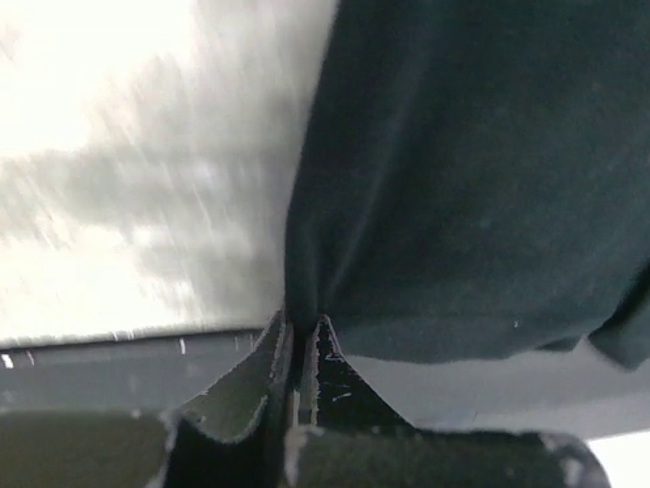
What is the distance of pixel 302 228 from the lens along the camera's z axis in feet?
0.414

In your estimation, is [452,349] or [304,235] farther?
[452,349]

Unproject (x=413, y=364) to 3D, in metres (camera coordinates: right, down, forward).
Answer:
(0.031, 0.042, 0.179)

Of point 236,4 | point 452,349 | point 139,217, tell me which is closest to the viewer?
point 236,4

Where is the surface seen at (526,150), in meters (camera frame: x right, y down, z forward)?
(0.048, -0.022, 0.122)

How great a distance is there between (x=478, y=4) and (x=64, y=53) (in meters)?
0.076

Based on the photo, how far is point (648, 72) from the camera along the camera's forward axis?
112 millimetres

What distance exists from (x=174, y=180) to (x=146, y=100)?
19mm

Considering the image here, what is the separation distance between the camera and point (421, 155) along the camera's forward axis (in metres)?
0.120

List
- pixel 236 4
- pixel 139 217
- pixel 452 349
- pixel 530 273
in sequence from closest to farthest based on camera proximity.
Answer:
1. pixel 236 4
2. pixel 139 217
3. pixel 530 273
4. pixel 452 349

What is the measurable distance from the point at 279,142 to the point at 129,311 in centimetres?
6.5

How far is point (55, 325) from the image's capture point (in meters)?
0.137

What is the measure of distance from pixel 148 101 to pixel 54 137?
20 mm

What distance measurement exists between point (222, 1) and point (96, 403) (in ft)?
0.426

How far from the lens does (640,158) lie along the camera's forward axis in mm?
128

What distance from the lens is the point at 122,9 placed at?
0.287 feet

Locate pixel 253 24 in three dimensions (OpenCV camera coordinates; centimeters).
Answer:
(-1.3, -3.9, 9.4)

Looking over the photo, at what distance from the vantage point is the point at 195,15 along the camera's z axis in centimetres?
9.0

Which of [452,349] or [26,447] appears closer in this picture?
[26,447]

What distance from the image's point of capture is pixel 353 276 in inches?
5.58

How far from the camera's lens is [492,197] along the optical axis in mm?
129

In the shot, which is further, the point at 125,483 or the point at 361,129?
the point at 361,129
